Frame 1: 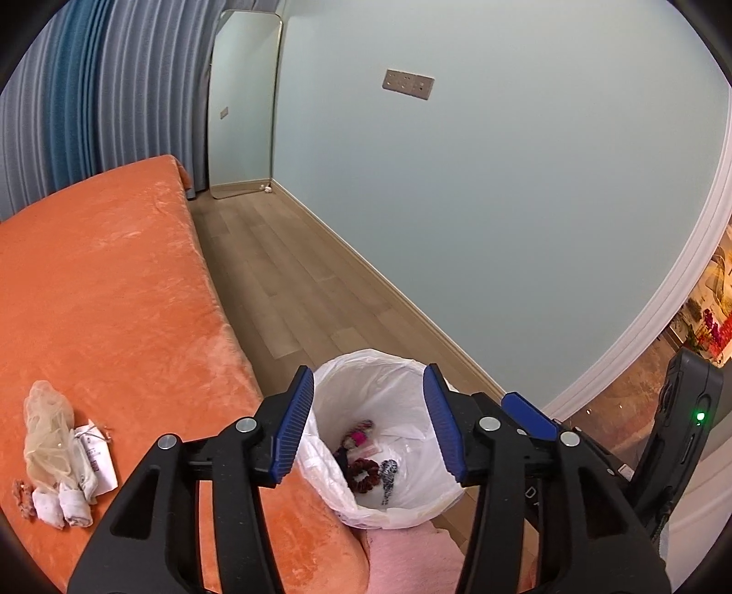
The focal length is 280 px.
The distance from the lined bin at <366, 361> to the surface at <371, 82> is 117.5 centimetres.
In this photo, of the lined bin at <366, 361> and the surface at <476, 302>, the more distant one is the surface at <476, 302>.
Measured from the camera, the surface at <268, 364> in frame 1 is 92.7 centimetres away.
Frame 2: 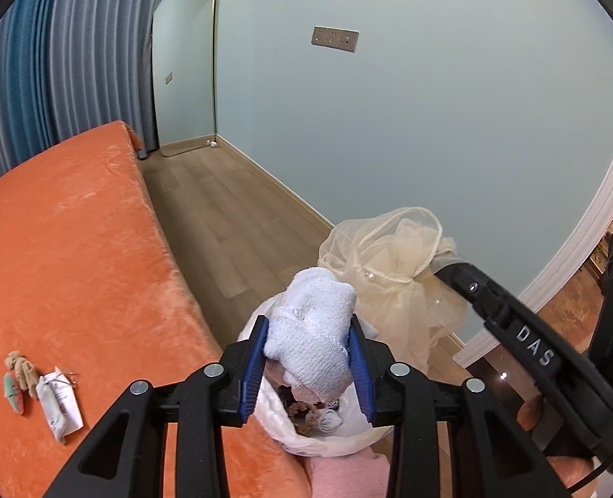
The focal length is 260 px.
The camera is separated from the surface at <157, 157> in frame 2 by 168.1 centimetres.
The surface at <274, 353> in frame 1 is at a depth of 96.8 centimetres.
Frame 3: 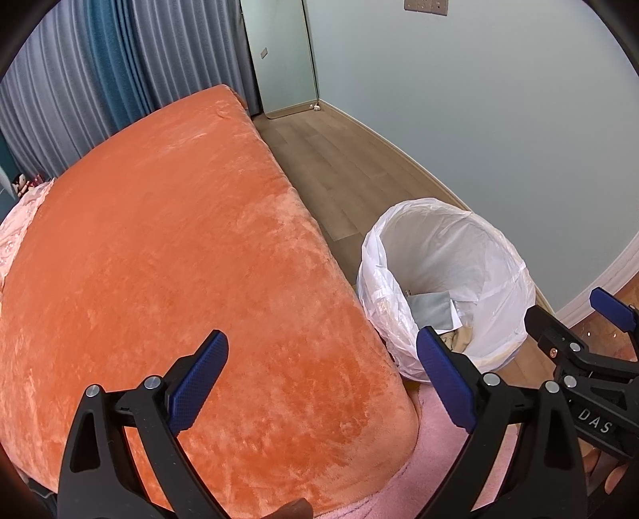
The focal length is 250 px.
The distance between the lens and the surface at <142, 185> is 51.1 centimetres.
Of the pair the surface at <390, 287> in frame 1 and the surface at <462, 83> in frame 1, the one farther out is the surface at <390, 287> in frame 1.
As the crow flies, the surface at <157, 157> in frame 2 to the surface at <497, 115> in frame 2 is 209.4 centimetres.
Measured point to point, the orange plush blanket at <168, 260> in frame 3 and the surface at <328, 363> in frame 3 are 30.2 centimetres apart.
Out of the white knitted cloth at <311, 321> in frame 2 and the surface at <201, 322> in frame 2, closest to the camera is the white knitted cloth at <311, 321> in frame 2.
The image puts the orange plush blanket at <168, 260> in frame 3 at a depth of 35.4 centimetres.
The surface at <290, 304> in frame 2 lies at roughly 10.5 centimetres from the camera.
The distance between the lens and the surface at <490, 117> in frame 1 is 68.8 centimetres.
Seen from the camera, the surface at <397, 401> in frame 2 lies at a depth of 6.4 centimetres.
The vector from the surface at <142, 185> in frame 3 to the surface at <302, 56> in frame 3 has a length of 180.2 centimetres.
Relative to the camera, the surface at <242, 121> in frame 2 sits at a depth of 156.1 centimetres.
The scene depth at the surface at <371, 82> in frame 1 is 96.8 centimetres.
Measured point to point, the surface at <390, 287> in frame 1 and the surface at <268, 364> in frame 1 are 65.1 centimetres apart.
